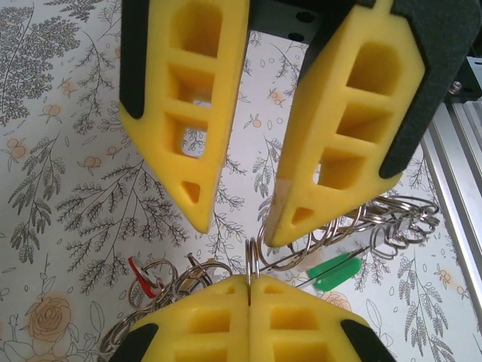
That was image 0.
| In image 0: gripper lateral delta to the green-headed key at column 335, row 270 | Right: 0.067 m |
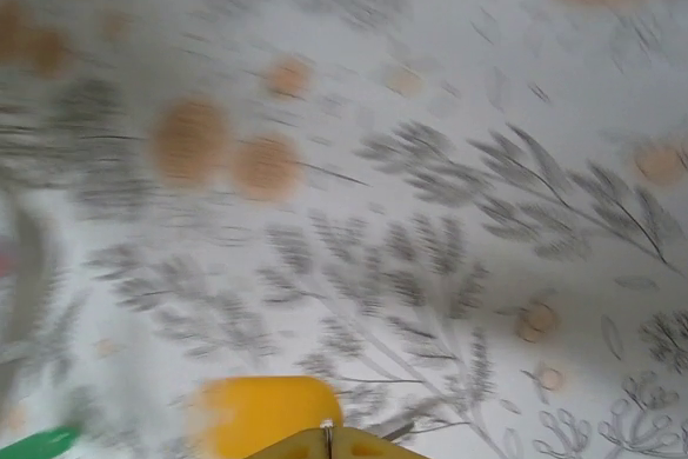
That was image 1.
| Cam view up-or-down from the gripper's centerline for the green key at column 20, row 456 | Down |
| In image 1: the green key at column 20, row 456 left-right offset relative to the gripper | Left: 0.135 m |
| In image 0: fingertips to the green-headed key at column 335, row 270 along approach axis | 0.099 m |
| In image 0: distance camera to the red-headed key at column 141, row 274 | 0.215 m |
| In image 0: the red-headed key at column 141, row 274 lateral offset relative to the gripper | Left: 0.077 m |
